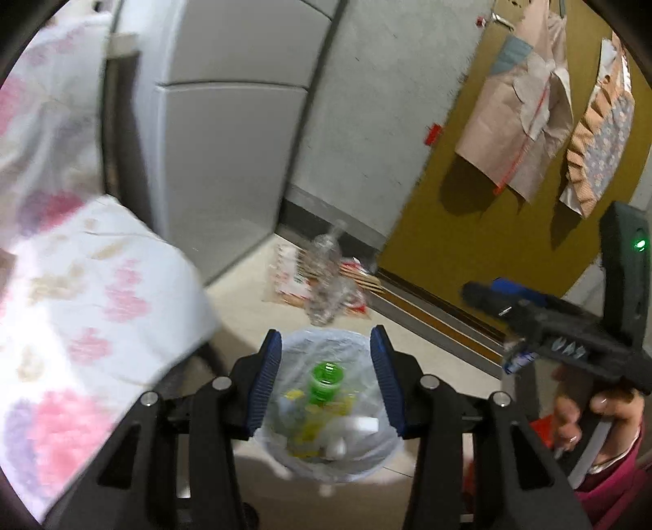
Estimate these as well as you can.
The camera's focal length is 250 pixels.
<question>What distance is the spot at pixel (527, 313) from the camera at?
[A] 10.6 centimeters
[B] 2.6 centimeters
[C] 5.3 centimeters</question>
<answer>A</answer>
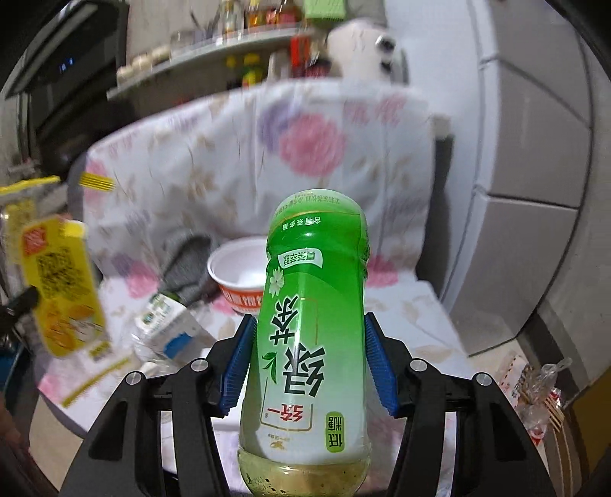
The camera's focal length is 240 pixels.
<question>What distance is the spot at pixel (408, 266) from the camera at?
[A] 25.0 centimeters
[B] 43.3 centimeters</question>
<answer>B</answer>
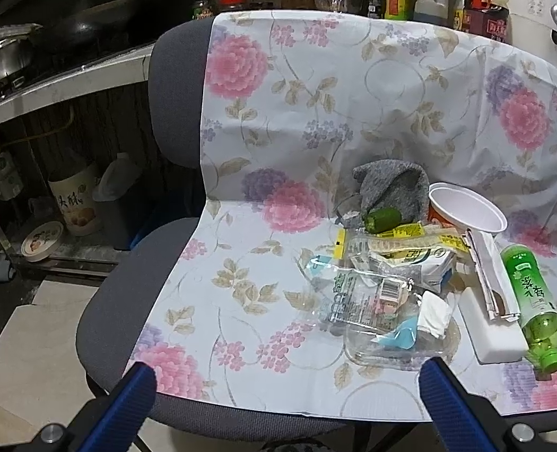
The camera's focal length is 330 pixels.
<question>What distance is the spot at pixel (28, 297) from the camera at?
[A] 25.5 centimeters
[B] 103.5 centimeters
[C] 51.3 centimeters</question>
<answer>B</answer>
